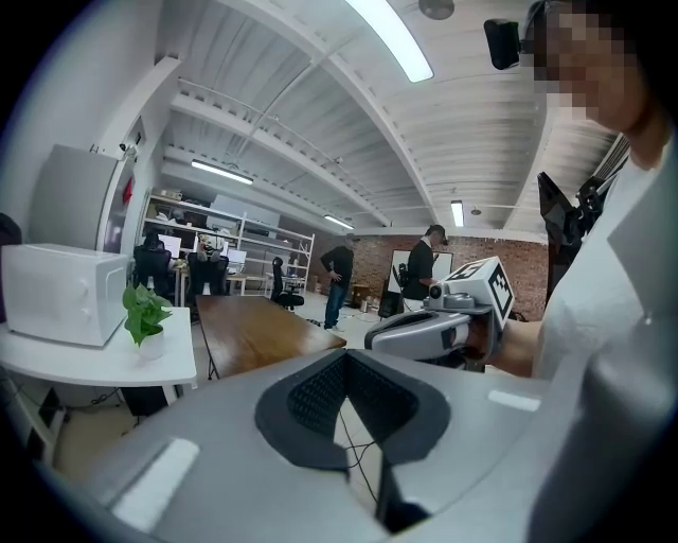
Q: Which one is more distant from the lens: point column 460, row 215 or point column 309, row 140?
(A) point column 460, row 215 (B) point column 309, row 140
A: A
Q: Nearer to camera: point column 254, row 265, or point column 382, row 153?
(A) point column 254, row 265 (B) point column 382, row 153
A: B
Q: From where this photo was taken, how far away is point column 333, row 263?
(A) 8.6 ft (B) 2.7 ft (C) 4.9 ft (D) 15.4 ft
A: A
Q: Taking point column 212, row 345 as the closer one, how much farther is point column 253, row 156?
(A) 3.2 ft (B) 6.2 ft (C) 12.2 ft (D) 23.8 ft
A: B
